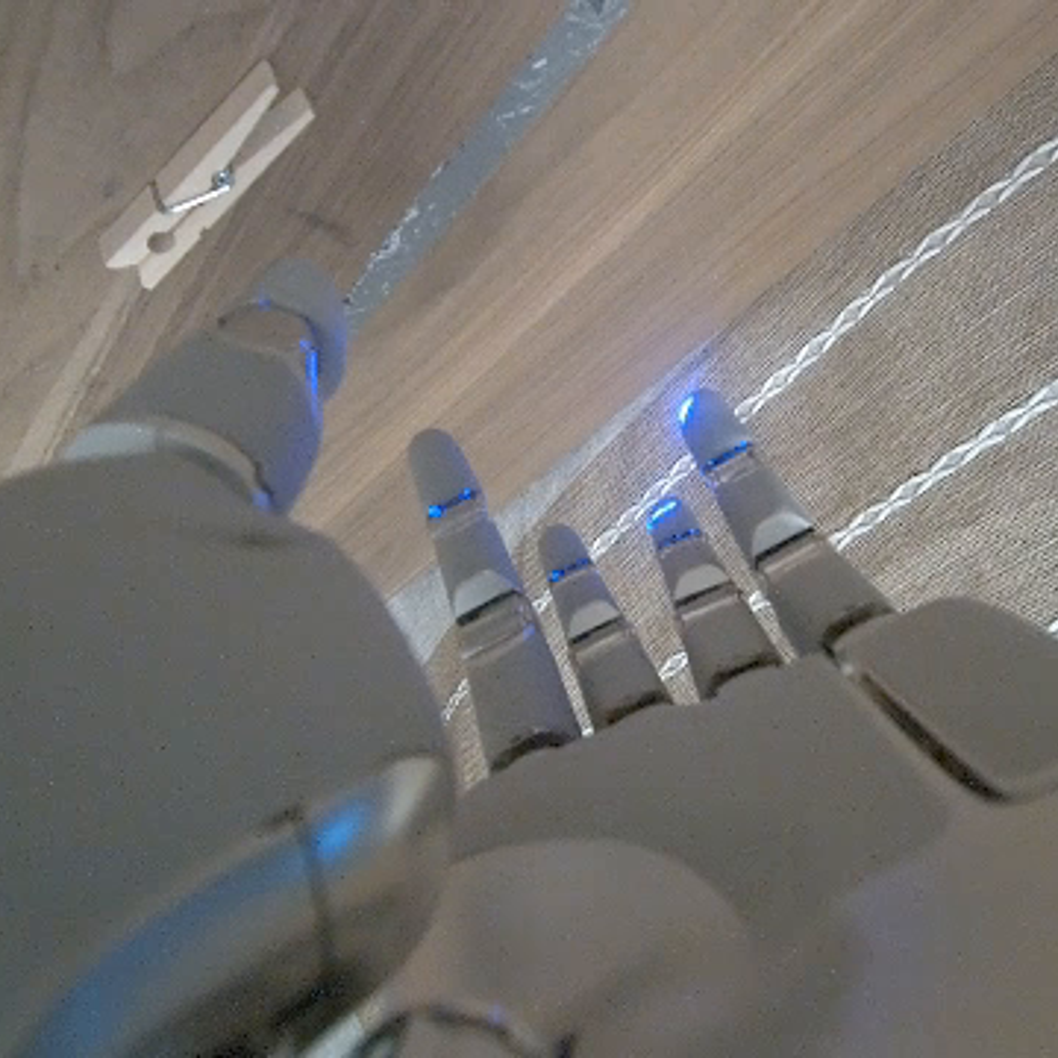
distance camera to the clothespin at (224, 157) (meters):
0.180
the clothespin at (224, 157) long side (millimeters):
64
